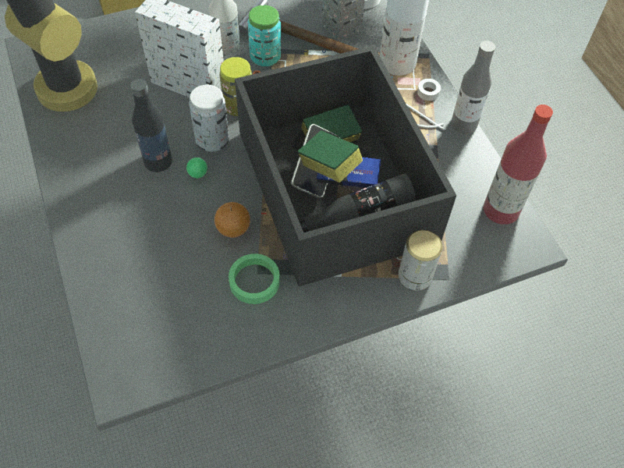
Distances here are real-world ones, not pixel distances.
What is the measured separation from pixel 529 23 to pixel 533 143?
68.55 inches

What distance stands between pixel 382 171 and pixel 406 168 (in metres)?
0.07

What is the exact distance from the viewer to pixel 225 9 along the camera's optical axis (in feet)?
5.33

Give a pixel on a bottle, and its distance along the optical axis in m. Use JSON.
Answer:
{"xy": [473, 91], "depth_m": 1.500}

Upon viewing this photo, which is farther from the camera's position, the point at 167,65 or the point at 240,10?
the point at 240,10

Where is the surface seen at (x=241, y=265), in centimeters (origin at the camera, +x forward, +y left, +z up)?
(140.4, 13.6, -6.1)

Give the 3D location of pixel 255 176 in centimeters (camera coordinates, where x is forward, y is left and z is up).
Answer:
(153.6, 11.9, 12.1)

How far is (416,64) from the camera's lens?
1711mm

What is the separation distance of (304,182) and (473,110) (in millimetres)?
398

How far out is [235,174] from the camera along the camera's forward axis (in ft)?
5.05

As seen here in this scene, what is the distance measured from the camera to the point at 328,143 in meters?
1.39

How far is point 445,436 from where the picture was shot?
1969 mm

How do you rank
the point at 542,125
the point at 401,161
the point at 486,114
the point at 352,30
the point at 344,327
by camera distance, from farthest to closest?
the point at 486,114 > the point at 352,30 > the point at 401,161 > the point at 344,327 > the point at 542,125

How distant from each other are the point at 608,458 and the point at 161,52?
154.0 cm

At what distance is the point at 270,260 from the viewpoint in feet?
4.59

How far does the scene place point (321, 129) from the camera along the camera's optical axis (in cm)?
151.9

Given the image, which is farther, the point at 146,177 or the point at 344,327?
the point at 146,177

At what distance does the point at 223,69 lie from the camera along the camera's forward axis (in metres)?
1.53
